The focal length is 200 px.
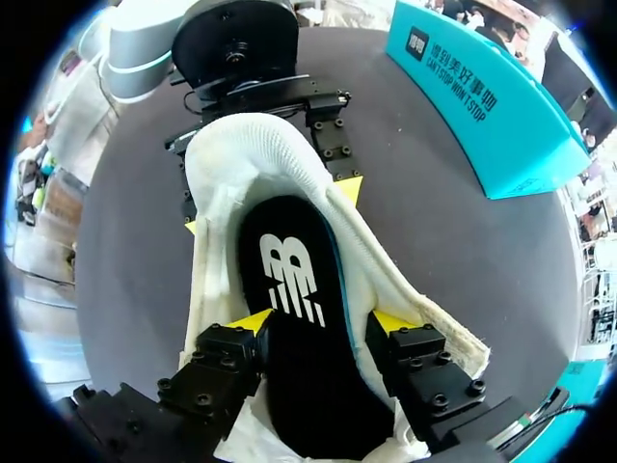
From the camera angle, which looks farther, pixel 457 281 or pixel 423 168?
pixel 423 168

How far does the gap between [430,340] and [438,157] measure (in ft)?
0.666

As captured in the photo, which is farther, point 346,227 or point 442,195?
point 442,195

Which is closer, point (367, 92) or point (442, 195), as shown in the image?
point (442, 195)

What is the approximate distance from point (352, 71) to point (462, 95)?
0.560 feet

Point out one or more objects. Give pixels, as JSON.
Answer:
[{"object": "black insole", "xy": [290, 280]}]

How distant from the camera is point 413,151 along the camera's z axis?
7.54 inches

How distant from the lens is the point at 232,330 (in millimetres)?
78

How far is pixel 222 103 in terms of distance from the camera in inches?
3.81

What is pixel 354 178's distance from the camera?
116mm

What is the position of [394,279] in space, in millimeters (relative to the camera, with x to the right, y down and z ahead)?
(31, 18, 82)

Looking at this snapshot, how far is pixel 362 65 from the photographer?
248mm

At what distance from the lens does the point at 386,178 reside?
0.180 m

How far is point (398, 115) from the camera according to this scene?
0.209m

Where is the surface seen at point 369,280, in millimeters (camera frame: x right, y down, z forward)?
(21, 19, 88)

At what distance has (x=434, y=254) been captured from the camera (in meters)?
0.161

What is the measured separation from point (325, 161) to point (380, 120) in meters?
0.145
